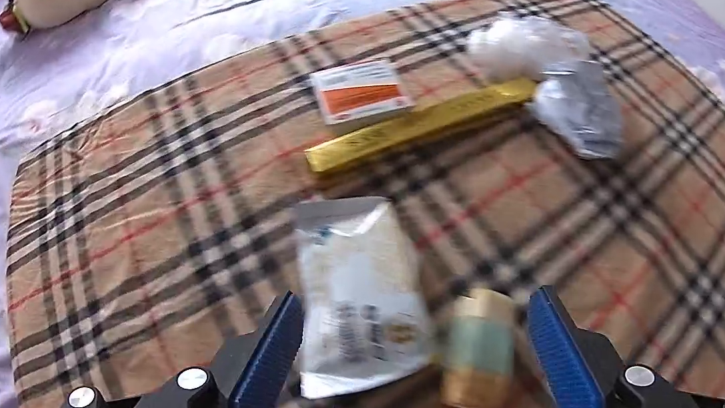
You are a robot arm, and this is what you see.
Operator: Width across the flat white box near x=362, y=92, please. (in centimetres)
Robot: I'd say 5.2 centimetres.
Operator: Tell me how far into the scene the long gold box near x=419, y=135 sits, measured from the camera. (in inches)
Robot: Roughly 8.9 inches from the viewpoint.
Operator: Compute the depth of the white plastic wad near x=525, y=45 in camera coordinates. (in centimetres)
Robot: About 25.0 centimetres.
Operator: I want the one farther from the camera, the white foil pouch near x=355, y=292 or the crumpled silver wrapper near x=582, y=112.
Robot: The more distant is the crumpled silver wrapper.
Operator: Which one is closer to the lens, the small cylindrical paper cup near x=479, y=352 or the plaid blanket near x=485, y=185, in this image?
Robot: Should be the small cylindrical paper cup.
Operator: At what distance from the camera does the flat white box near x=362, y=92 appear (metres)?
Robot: 0.235 metres from the camera.
